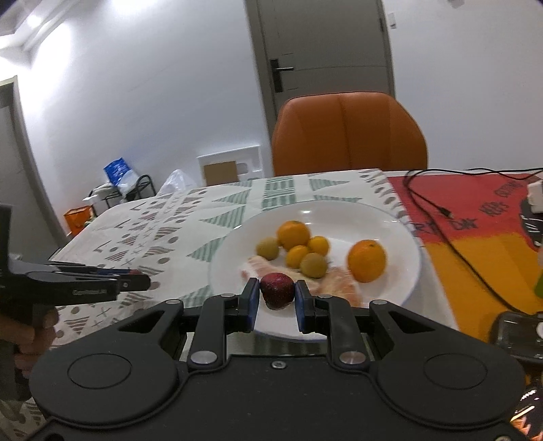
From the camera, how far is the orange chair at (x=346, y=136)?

Roughly 730 mm from the viewpoint.

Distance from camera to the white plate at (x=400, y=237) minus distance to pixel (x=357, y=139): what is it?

Looks like -489 mm.

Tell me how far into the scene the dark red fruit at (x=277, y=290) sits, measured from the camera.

The depth is 127 mm.

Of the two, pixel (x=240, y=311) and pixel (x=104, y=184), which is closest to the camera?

It looks like pixel (x=240, y=311) is nearer.

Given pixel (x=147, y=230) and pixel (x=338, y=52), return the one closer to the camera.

Pixel (x=147, y=230) is in front.

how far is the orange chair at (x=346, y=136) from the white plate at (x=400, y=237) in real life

They're about 577 mm apart.

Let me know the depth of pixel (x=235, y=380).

Approximately 49 mm.

